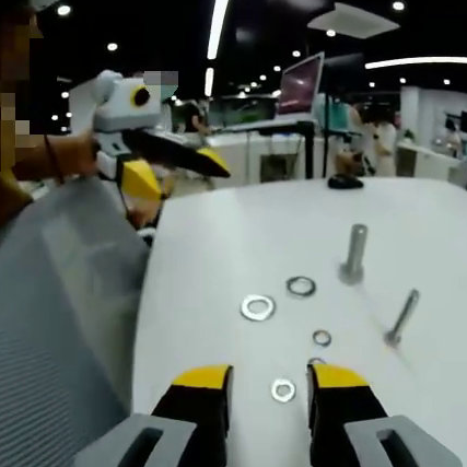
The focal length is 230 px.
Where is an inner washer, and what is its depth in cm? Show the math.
Position in the image: (256, 316)
Endpoints: (241, 307), (275, 307)
Apparent size = 275 - 241 = 34 px
Actual size ≈ 3.4 cm
Depth = focal length * actual size / apparent size = 230 * 3.4 / 34 = 23.0 cm
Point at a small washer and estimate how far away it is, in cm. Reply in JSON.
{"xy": [280, 384], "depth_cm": 16.1}
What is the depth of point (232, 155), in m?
2.157
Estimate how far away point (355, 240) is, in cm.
23.1
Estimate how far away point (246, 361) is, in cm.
18.0
